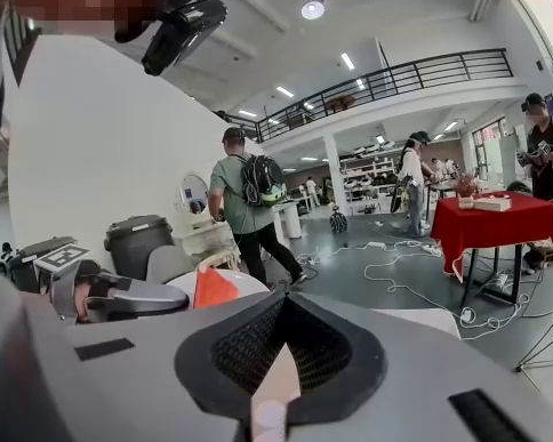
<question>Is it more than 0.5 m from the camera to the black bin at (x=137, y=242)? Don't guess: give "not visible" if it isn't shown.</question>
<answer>Yes</answer>
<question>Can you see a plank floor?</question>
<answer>No</answer>
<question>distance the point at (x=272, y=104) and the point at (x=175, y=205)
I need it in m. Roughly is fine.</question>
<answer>7.2</answer>
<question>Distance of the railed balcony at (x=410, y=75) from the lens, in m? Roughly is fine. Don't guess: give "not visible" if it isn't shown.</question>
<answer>2.5</answer>
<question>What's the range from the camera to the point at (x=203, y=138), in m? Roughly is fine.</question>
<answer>2.5</answer>
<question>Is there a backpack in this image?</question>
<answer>Yes</answer>
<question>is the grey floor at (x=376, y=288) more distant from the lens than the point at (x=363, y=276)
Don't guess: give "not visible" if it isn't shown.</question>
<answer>No</answer>
